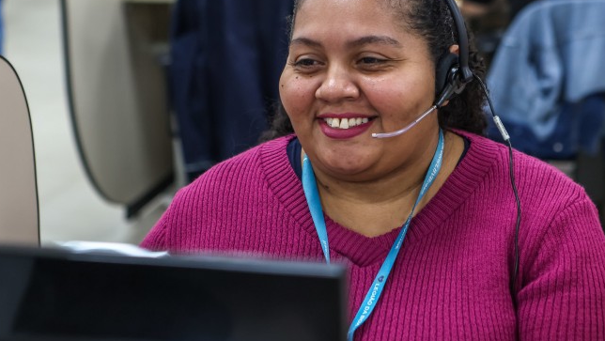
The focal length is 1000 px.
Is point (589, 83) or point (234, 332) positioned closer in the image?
point (234, 332)

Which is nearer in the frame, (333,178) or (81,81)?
(333,178)

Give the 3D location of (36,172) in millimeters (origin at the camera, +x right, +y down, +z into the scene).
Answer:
(-321, 2, 1199)

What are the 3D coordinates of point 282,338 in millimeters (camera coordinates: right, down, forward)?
(-12, 101, 600)

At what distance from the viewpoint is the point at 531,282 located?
1.12 metres

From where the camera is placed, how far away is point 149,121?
3398 mm

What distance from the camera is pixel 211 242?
4.06 feet

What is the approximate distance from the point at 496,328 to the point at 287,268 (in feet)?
1.90

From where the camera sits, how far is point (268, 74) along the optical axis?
2.81m

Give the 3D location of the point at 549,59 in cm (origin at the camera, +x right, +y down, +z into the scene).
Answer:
(64, -29, 262)

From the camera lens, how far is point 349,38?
1.15m

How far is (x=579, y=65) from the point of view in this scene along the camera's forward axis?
2.61 metres

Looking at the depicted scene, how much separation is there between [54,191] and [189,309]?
3175 mm

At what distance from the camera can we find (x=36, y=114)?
4481 mm

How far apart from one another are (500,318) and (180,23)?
1.93 meters

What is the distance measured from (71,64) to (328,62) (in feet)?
5.98

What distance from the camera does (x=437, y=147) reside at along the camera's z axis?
49.8 inches

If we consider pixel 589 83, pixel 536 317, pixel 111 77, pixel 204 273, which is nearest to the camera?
pixel 204 273

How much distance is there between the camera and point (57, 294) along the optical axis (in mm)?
611

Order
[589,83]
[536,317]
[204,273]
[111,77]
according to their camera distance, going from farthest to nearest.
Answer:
[111,77] → [589,83] → [536,317] → [204,273]

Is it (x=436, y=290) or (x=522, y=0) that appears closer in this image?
(x=436, y=290)

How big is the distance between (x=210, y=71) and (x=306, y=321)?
2284 millimetres

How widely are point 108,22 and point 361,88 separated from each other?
203cm
